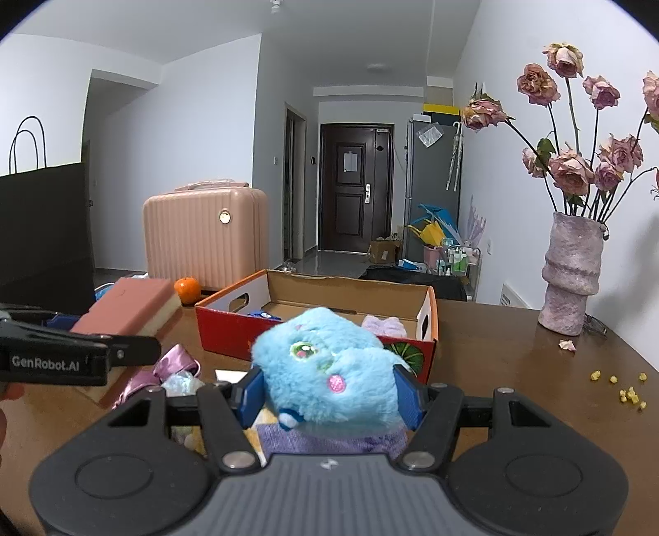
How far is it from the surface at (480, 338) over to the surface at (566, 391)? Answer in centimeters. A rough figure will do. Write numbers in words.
Nineteen centimetres.
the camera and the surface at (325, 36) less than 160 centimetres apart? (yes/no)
No.
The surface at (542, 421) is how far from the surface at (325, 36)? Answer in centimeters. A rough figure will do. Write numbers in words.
Three hundred fifty-three centimetres.
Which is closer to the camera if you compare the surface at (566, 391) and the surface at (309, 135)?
The surface at (566, 391).
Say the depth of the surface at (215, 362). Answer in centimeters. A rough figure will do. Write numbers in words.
Forty centimetres.
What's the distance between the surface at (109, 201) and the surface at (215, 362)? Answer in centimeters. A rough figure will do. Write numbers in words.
Four hundred twelve centimetres.
